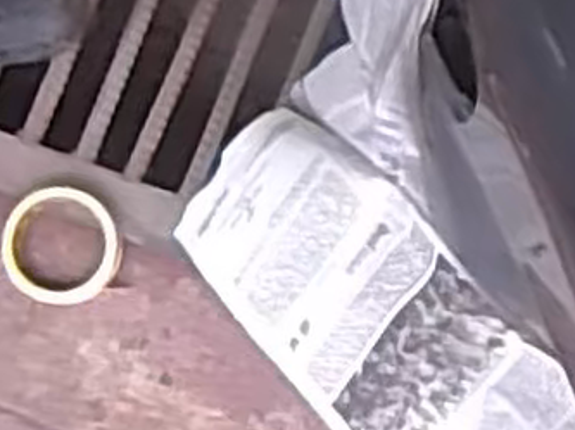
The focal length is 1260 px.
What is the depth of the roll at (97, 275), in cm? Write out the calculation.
Opposite edges: (0, 245), (122, 245)
Actual size ~ 9.9 cm
Size in pixels = 122 - 0 = 122 px
Distance from the camera = focal length * actual size / size in pixels = 1260 * 9.9 / 122 = 102.2 cm
